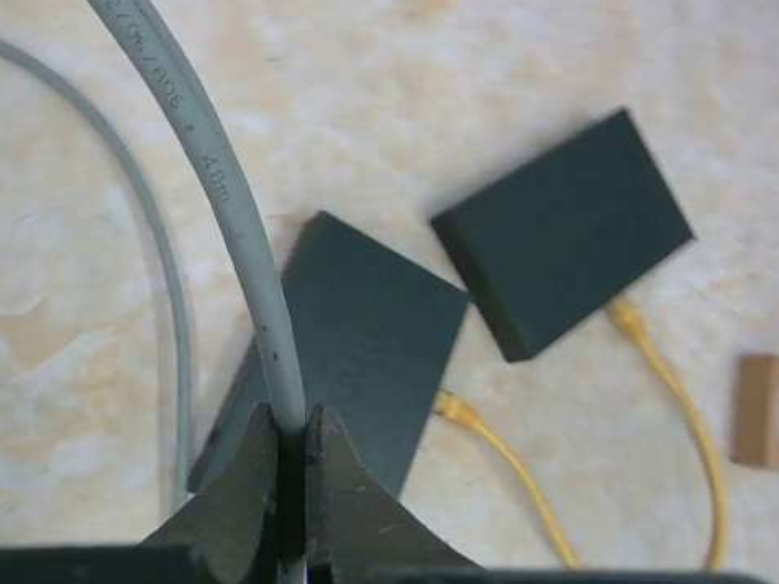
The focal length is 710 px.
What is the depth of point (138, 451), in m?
0.348
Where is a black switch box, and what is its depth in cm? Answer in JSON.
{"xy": [560, 233], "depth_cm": 42.2}
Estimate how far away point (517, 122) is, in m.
0.454
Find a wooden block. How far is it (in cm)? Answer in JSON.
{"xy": [766, 371], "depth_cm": 47.1}
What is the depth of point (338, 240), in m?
0.372
